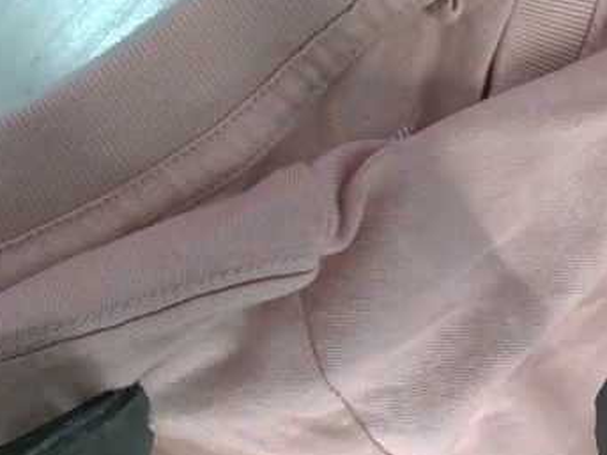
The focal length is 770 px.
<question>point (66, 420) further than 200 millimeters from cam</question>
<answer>no</answer>
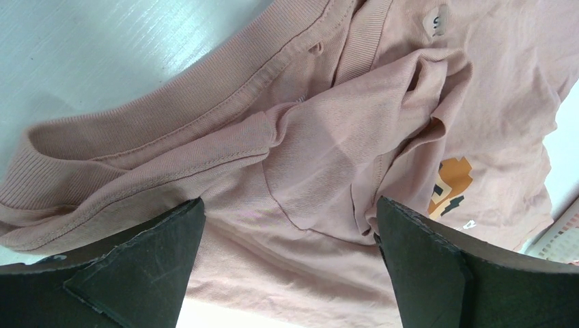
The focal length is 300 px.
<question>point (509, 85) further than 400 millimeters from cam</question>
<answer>no</answer>
